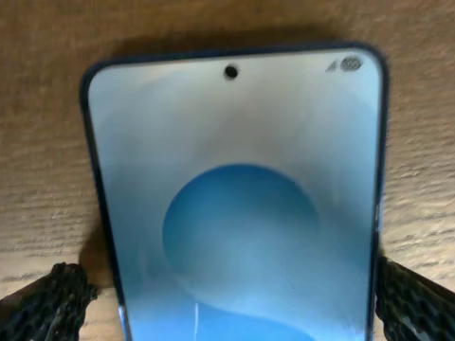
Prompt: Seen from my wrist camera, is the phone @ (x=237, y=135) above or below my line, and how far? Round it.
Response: Up 5 cm

